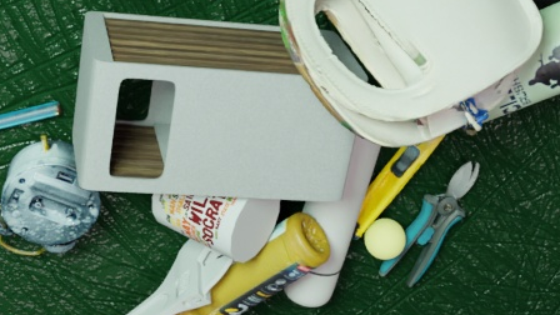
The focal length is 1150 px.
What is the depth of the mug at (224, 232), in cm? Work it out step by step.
Opposite edges: (151, 210), (278, 216)
Actual size parallel to the image plane: about 11.6 cm
Size in the image = sqrt((278 - 151)^2 + (216 - 210)^2) = 127 px
Depth = focal length * actual size / size in the image = 1150 * 11.6 / 127 = 105.0 cm
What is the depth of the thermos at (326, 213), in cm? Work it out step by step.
Opposite edges: (355, 137), (300, 305)
Actual size parallel to the image plane: about 16.8 cm
Size in the image = sqrt((355 - 300)^2 + (305 - 137)^2) = 177 px
Depth = focal length * actual size / size in the image = 1150 * 16.8 / 177 = 109.2 cm
